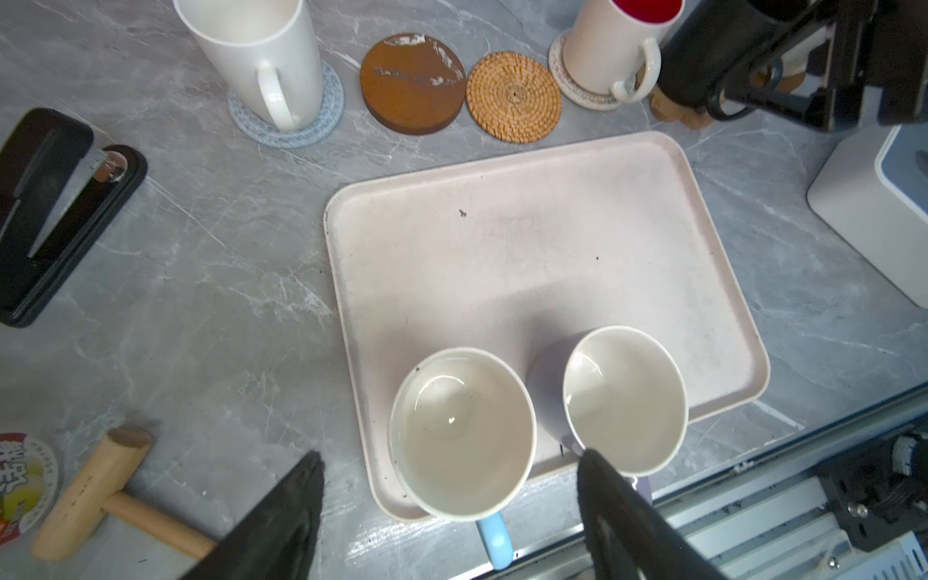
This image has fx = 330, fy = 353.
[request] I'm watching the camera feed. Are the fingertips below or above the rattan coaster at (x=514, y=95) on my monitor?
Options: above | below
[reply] below
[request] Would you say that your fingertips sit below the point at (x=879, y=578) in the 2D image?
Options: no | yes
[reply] no
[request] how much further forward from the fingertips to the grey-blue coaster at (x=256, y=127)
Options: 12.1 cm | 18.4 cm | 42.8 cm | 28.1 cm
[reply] 28.1 cm
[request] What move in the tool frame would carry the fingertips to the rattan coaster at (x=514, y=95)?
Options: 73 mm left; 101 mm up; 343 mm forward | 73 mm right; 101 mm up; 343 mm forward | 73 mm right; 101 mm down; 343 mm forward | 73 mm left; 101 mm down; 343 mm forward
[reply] 73 mm right; 101 mm up; 343 mm forward
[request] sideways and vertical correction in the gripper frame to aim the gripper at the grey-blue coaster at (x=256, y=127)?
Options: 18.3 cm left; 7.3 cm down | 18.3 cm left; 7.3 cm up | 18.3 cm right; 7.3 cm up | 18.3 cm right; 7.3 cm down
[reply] 18.3 cm left; 7.3 cm up
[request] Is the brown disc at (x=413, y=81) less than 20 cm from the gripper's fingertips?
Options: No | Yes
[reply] No
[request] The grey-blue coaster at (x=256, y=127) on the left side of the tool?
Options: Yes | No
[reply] Yes
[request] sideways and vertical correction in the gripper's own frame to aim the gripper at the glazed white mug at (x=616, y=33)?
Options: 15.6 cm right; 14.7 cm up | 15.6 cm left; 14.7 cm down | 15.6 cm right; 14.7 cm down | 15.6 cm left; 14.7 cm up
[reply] 15.6 cm right; 14.7 cm up
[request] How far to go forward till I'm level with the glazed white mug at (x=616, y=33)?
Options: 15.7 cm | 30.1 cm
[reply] 30.1 cm
